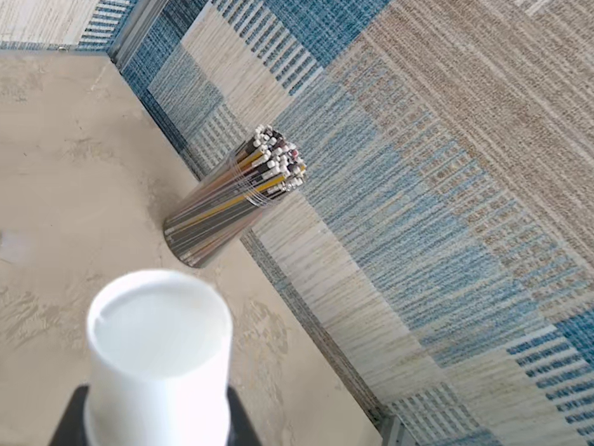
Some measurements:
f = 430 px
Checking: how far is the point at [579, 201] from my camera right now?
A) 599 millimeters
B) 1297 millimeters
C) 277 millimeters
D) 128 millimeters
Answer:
A
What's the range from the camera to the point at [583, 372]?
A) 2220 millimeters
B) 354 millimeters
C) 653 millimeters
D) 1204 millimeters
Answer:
C
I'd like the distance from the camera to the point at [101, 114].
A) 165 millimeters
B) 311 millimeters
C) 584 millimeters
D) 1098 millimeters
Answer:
C
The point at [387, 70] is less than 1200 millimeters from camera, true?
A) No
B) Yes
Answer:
B
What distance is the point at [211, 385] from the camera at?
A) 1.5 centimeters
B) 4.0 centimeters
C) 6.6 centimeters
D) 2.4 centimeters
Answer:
C
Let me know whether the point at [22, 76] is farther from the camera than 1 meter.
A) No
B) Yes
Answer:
A
